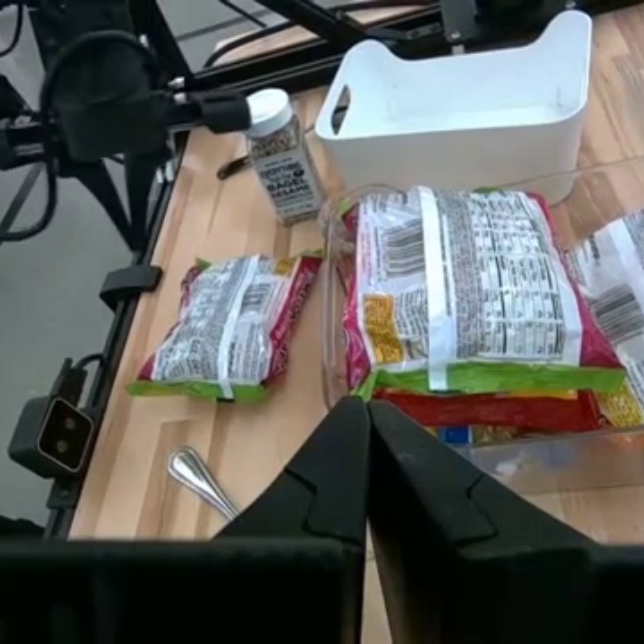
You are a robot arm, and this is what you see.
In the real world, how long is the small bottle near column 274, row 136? 0.111 m
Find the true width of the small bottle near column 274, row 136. 0.046 m
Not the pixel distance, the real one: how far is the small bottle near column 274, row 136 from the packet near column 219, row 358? 0.180 m
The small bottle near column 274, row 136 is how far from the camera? 0.447 m
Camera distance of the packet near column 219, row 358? 0.391 m
